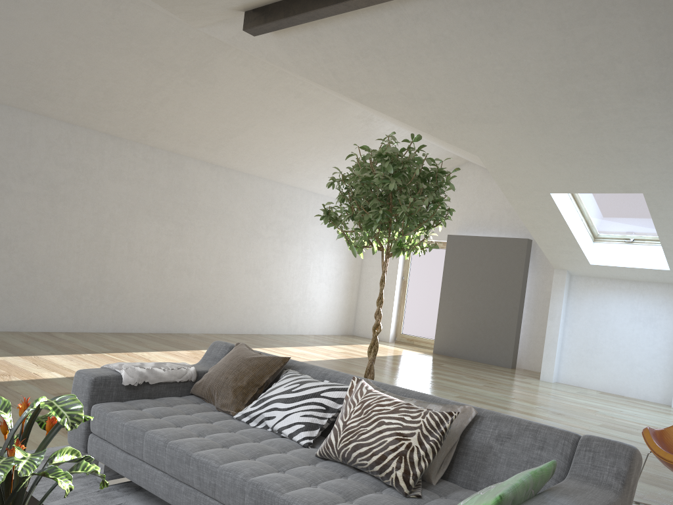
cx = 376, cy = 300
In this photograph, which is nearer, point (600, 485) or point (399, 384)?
point (600, 485)

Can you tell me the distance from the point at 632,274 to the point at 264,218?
20.0ft

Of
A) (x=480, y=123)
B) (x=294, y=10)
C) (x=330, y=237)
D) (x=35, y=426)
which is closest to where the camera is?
(x=35, y=426)

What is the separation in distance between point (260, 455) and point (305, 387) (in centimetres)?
47

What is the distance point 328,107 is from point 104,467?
21.7 feet

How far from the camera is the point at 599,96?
5.20m

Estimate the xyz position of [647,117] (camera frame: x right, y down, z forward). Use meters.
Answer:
(2.43, -1.65, 5.24)

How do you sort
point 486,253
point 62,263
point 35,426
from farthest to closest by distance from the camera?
point 486,253
point 62,263
point 35,426

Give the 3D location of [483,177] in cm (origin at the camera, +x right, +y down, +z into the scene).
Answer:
(199, -231, 1089)

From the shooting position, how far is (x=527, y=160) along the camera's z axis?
6494mm

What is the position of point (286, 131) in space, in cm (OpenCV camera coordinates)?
(-137, -256, 885)

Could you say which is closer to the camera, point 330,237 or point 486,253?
point 486,253

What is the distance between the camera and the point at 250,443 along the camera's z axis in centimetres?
252

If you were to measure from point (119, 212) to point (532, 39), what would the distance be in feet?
20.1

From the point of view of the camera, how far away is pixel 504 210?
1058 cm

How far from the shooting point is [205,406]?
3.09 m

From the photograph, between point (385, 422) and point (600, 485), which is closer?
point (600, 485)

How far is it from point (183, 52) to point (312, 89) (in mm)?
1779

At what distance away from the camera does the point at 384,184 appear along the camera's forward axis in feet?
9.92

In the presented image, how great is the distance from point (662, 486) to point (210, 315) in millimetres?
7467

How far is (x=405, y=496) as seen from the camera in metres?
2.10

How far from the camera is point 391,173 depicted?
308 cm

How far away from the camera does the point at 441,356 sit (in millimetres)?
10551
